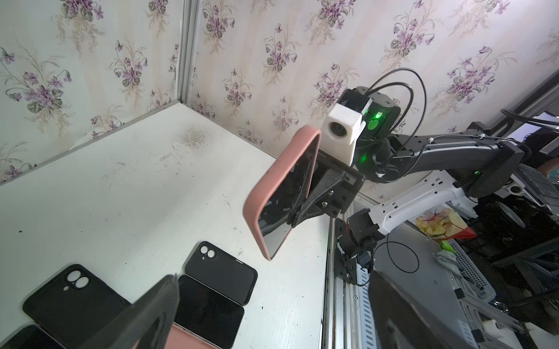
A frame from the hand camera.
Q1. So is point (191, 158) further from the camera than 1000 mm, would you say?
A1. no

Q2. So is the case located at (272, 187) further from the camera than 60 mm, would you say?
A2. yes

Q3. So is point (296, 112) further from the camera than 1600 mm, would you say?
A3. no

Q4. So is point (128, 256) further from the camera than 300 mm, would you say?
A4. yes

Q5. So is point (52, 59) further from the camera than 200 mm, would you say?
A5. yes

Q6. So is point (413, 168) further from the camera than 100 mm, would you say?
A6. yes

